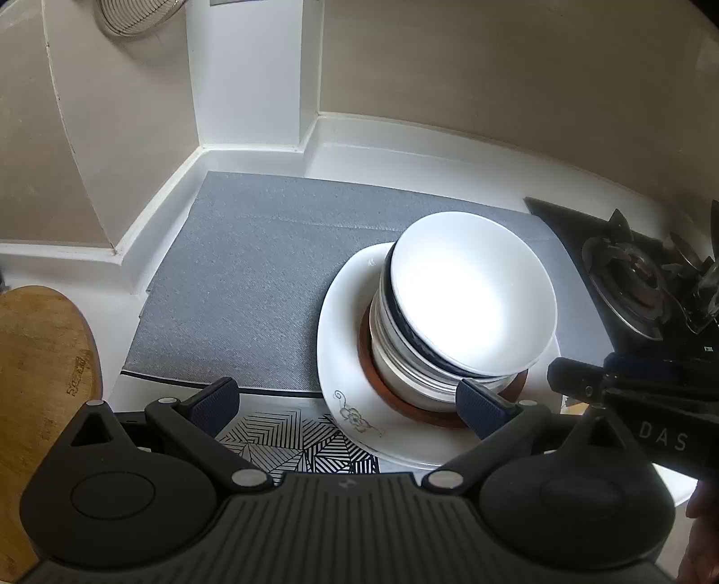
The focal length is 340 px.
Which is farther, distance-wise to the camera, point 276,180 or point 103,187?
point 276,180

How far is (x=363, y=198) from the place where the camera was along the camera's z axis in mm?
418

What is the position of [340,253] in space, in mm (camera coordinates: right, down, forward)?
(-12, -55, 358)

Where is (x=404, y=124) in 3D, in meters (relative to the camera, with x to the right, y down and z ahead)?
(0.087, -0.299, 0.501)

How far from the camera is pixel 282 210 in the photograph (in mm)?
386

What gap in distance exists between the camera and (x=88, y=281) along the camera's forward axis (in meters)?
0.286

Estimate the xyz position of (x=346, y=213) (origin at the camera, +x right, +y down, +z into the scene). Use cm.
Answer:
(-0.7, -11.0, 39.8)

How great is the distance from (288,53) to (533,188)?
465 millimetres

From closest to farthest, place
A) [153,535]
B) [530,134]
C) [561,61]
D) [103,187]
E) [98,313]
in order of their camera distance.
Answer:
[153,535], [103,187], [98,313], [561,61], [530,134]

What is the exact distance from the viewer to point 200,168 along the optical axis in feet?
1.306

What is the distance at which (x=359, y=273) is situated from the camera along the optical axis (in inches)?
11.93

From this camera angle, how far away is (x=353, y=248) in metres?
0.364

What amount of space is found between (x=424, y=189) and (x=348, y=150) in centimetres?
14.9

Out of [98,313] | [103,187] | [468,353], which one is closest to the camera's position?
[468,353]

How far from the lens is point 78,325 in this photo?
256mm

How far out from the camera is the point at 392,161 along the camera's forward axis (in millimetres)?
512

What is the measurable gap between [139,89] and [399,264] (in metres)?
0.307

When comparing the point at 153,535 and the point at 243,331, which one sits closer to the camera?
the point at 153,535

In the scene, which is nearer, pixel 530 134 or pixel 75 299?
pixel 75 299

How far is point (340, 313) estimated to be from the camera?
0.905 feet

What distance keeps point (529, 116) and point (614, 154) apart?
0.222 metres

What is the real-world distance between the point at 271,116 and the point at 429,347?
1.177ft

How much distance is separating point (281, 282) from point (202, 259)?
0.092 m
